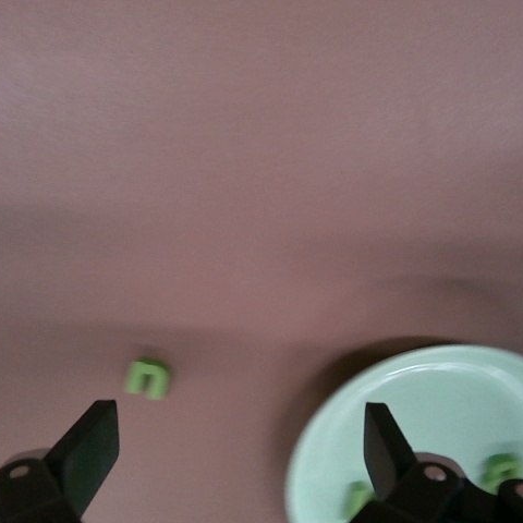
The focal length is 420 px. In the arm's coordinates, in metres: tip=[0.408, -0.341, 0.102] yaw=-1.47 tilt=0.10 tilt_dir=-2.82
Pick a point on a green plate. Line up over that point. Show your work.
Green plate: at (467, 403)
Going straight down, the gripper lands at: (247, 329)
Error right in the image ≈ 0.148 m
Error up in the image ≈ -0.056 m
Image right, in the arm's axes = (cos(yaw), sin(yaw)) = (cos(-1.47), sin(-1.47)) = (0.101, -0.995)
Image up, in the arm's axes = (-sin(yaw), cos(yaw)) = (0.995, 0.101)
Move = error right · image right + error up · image up = 0.148 · (0.101, -0.995) + (-0.056) · (0.995, 0.101) = (-0.041, -0.153) m
Goal = tip + move = (0.408, -0.341) + (-0.041, -0.153) = (0.367, -0.494) m
Distance to move = √((-0.041)² + (-0.153)²) = 0.158 m
Already lined up (within 0.02 m)? 0.158 ≥ 0.02, so no
